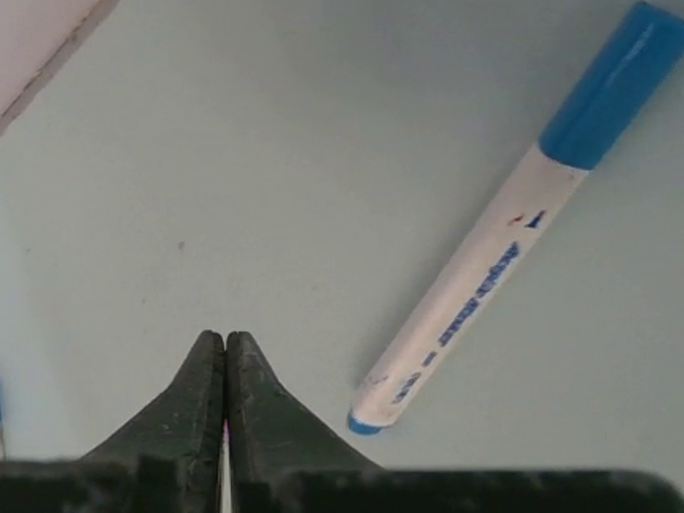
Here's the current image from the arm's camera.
nearer to lens (the point at column 296, row 307 / the point at column 640, row 498): the point at column 640, row 498
lens-to-point at column 119, row 245 distance: 25.4 cm
the point at column 601, row 234 camera distance: 14.8 cm
far object the point at column 81, row 112 vs the point at column 204, row 373: the point at column 81, row 112
depth at the point at column 482, row 442: 17.5 cm
